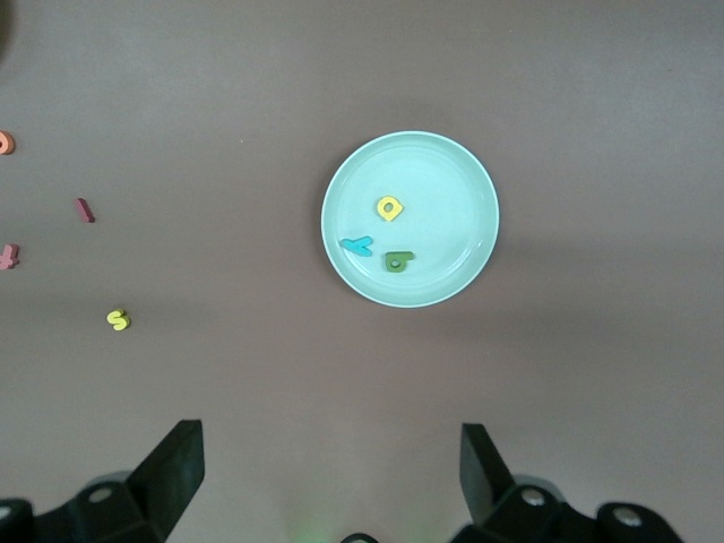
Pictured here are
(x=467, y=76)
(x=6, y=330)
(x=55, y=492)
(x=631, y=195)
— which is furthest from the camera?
(x=55, y=492)

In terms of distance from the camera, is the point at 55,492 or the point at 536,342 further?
the point at 55,492

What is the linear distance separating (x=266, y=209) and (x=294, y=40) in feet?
0.601

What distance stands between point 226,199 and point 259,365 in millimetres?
214

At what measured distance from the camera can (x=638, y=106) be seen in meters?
0.479

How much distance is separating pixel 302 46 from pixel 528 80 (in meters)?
0.245

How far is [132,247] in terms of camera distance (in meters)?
0.518

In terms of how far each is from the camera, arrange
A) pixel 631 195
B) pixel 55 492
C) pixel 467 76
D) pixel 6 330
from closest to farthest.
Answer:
1. pixel 467 76
2. pixel 631 195
3. pixel 6 330
4. pixel 55 492

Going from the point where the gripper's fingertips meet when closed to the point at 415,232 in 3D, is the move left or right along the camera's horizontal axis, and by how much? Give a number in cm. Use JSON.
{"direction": "right", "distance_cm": 7.0}

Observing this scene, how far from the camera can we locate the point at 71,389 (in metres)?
0.571

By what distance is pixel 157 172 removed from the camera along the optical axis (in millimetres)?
494

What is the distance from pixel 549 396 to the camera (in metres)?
0.579

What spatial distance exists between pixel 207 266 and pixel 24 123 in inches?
9.76

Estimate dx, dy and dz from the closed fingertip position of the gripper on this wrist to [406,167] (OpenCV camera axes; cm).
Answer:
(5.7, -17.7, 32.4)

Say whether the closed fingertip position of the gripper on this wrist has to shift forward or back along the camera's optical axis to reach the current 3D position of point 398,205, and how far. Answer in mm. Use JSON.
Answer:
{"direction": "forward", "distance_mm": 331}

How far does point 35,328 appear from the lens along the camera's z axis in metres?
0.546

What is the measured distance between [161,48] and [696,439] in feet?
2.732

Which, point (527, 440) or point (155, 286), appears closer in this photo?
point (155, 286)

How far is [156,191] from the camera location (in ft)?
1.640

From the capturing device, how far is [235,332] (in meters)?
0.550

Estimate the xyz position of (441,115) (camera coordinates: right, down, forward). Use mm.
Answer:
(84, -173, 480)

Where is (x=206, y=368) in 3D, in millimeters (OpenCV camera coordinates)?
(-205, 123, 564)

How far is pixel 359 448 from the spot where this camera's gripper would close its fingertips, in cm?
47.3

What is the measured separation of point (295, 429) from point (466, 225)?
350mm

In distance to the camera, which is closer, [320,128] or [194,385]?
[320,128]

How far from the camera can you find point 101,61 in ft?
1.512

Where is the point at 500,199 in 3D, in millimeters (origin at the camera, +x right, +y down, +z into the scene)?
(157, -85, 506)
